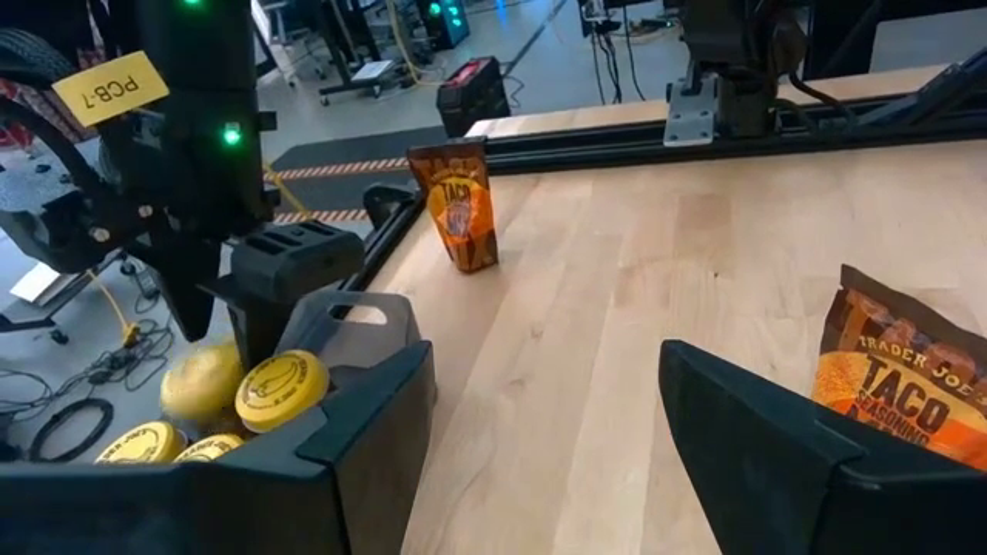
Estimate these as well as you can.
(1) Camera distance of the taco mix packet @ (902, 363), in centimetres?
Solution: Approximately 20.7 cm
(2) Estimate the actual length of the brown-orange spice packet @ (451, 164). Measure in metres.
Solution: Approximately 0.121 m
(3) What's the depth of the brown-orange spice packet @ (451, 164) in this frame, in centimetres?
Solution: Approximately 44.4 cm
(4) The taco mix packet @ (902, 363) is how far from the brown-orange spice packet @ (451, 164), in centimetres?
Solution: Approximately 34.6 cm
